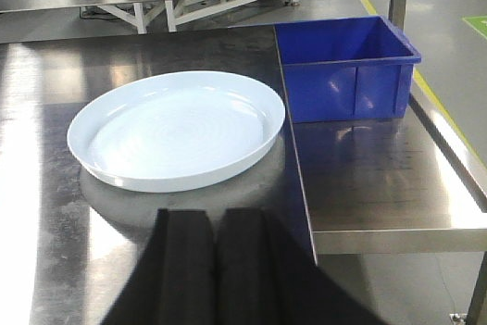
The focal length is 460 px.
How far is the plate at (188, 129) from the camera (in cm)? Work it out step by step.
True span ≈ 17.3 cm
Opposite edges: (69, 147), (283, 116)
Span in pixels = √((283 - 69)² + (147 - 116)²) = 216 px
Distance = focal length · true span / span in pixels = 460 · 17.3 / 216 = 36.8 cm
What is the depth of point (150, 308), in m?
0.079
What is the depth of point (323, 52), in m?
1.385
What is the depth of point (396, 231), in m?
0.818
